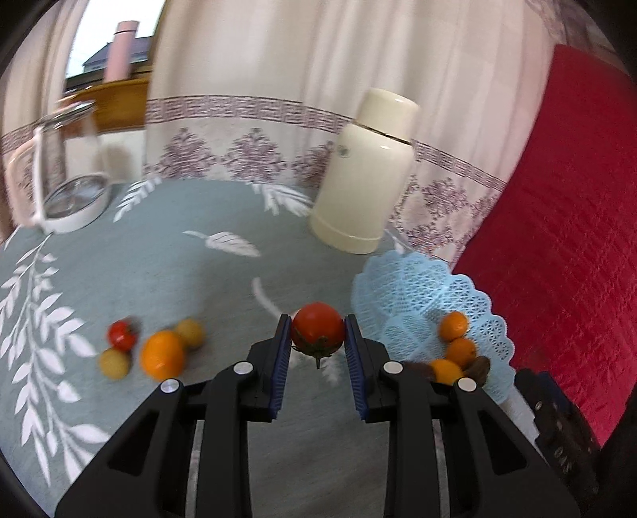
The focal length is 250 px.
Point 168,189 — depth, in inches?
14.6
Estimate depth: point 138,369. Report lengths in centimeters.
15.1
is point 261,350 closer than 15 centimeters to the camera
Yep.
